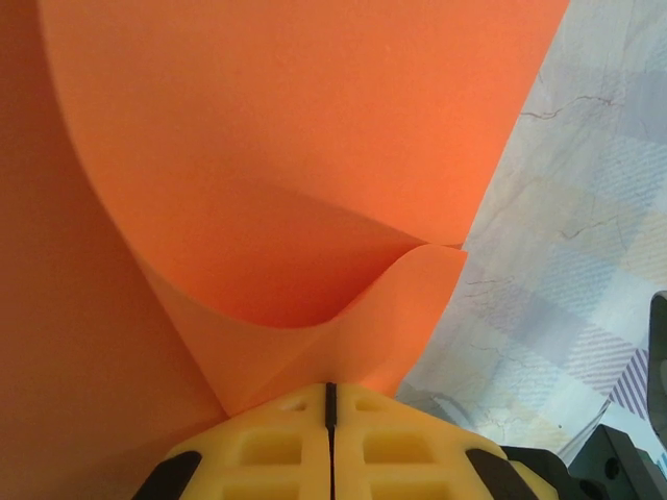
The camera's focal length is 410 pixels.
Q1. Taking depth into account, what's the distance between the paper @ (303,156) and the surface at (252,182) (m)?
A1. Approx. 0.009 meters

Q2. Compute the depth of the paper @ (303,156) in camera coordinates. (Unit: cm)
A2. Approx. 6.2 centimeters

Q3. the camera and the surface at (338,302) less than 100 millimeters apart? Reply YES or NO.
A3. YES

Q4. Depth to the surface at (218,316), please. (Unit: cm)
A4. Approx. 6.3 centimeters

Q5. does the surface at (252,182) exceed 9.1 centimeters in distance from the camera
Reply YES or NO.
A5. NO

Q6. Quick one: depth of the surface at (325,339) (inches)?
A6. Approx. 3.3 inches

